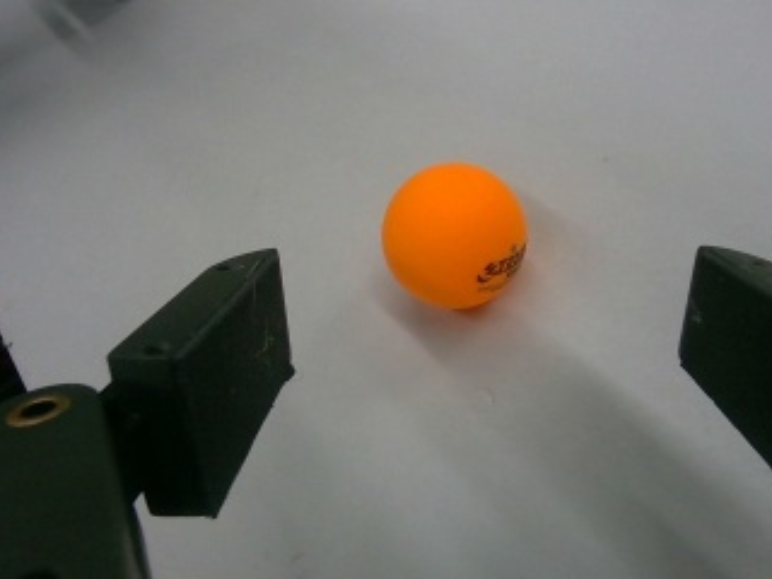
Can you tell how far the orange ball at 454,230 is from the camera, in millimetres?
Around 127 mm.
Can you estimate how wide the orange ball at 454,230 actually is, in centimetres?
It measures about 3.7 cm.
